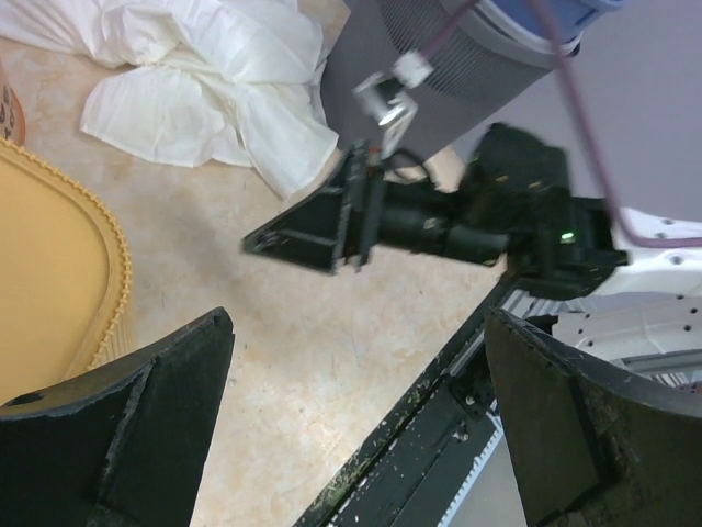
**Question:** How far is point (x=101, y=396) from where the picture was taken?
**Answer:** approximately 7.6 cm

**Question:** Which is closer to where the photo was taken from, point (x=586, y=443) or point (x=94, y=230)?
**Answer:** point (x=586, y=443)

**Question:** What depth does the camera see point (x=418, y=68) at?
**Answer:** approximately 31.3 cm

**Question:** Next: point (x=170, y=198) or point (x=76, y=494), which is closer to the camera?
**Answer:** point (x=76, y=494)

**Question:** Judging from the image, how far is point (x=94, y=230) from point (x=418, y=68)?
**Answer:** approximately 24.3 cm

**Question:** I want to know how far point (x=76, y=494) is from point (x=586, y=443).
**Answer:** approximately 9.1 cm

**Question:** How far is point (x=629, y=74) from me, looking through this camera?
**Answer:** approximately 63.8 cm

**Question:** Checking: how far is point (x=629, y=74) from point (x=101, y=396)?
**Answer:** approximately 78.7 cm

